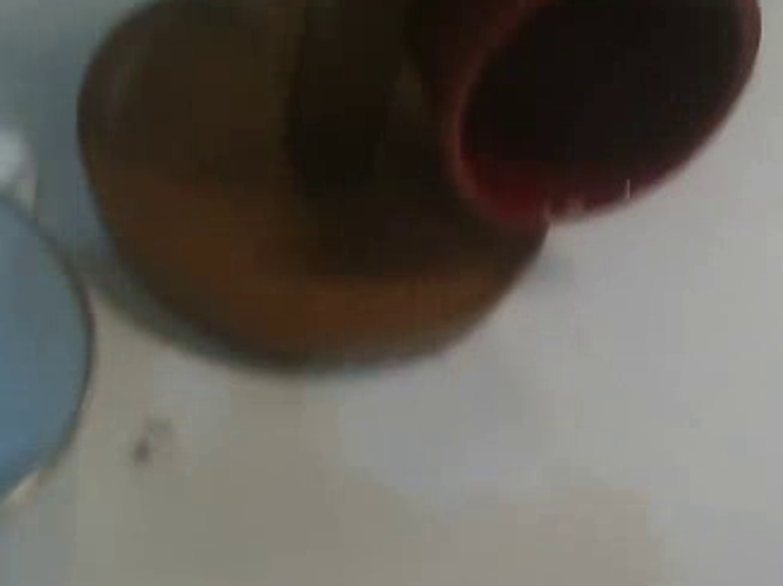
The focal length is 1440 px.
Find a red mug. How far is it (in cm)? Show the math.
Location: (583, 56)
Opposite edges: (422, 78), (745, 78)
Size in the image = 745 - 422 = 323 px
Actual size ≈ 9.4 cm
Depth = focal length · actual size / size in the image = 1440 · 9.4 / 323 = 41.9 cm
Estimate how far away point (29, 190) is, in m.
0.368
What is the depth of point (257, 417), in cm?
43.1
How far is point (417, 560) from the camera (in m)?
0.425
